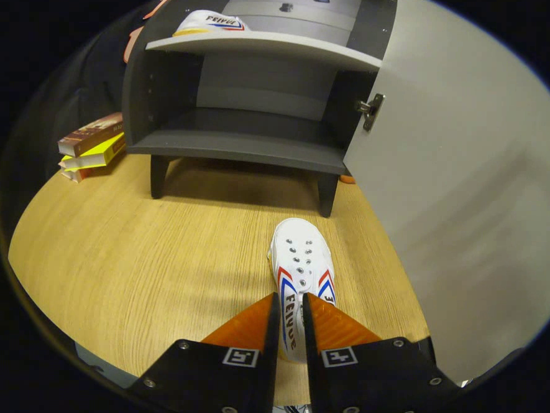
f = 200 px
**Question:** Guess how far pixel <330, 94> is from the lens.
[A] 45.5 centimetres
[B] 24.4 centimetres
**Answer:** [A] 45.5 centimetres

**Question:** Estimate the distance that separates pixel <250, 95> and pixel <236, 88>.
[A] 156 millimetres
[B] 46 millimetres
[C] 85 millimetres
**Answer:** [B] 46 millimetres

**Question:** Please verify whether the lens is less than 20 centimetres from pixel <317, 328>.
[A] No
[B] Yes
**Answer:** [B] Yes

